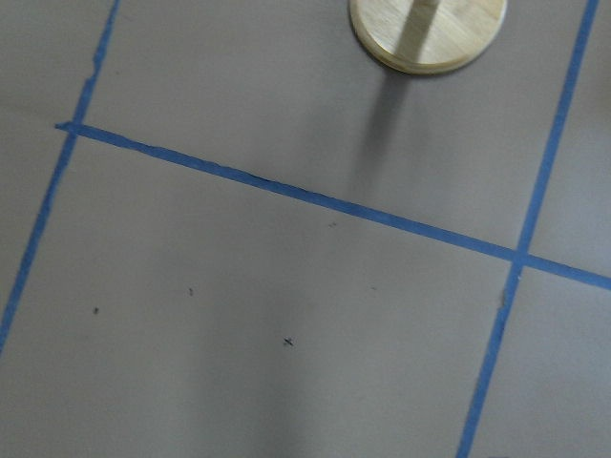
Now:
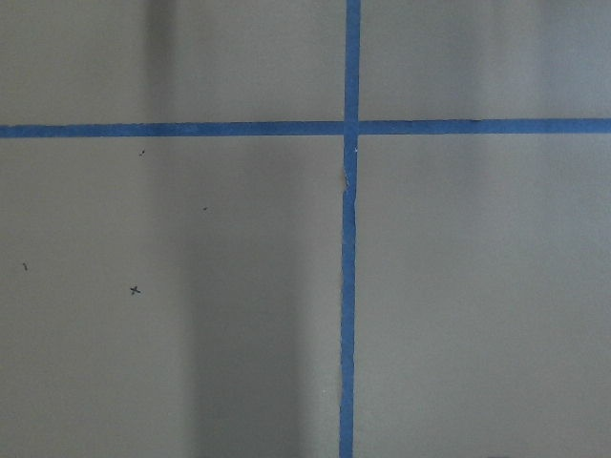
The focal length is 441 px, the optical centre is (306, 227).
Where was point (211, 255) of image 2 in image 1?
[368, 330]
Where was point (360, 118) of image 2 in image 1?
[529, 252]
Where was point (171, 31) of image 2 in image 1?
[389, 130]
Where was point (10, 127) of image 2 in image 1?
[219, 165]
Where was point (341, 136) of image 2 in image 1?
[509, 262]
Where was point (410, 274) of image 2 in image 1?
[536, 395]
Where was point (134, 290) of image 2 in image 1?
[287, 341]
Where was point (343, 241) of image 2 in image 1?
[487, 351]
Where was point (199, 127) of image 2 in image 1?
[389, 217]
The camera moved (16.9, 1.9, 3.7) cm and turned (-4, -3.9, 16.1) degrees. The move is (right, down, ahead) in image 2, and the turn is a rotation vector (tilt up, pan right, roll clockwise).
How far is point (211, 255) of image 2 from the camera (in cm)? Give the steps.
Match in image 1: (368, 330)
Lens distortion: small
With the camera's turn undone = (368, 330) rotated by (4, 3.9, -16.1) degrees = (420, 274)
Disparity in x = 420 − 211 = 209 px
Pixels from centre = 420 − 306 = 114 px
Depth = (focal length × move right − pixels from centre × move ahead) / disparity = (441 × 16.9 − 114 × 3.7) / 209 = (7452.9 − 421.8) / 209 = 7031.1 / 209 = 33.6 cm
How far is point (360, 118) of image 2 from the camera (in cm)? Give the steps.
Match in image 1: (529, 252)
Lens distortion: small
With the camera's turn undone = (529, 252) rotated by (4, 3.9, -16.1) degrees = (562, 152)
Disparity in x = 562 − 360 = 202 px
Pixels from centre = 562 − 306 = 256 px
Depth = (focal length × move right − pixels from centre × move ahead) / disparity = (441 × 16.9 − 256 × 3.7) / 202 = (7452.9 − 947.2) / 202 = 6505.7 / 202 = 32.2 cm
